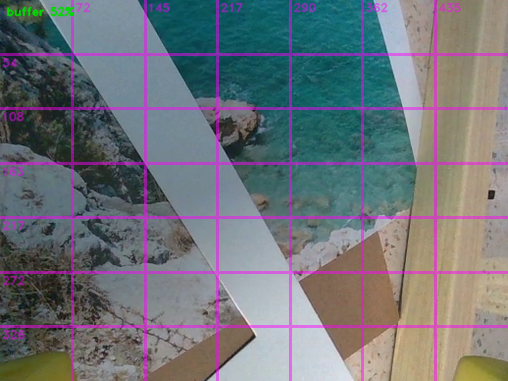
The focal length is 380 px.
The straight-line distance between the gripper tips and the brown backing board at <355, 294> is 8.2 cm.
